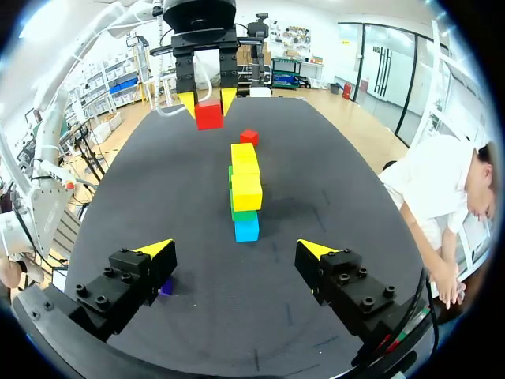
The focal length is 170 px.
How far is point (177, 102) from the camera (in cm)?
271.8
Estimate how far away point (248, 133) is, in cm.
36.6
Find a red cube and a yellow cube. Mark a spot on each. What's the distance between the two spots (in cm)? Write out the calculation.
Red cube: at (207, 110), depth ≈ 18.0 cm
Yellow cube: at (246, 185), depth ≈ 17.5 cm
Gap in the image plane ≈ 9.8 cm
Depth gap = 18.0 - 17.5 = 0.5 cm
Total distance = √(gap in the image plane² + depth gap²) = √(9.8² + 0.5²) = 9.8 cm
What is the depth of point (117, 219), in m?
0.24
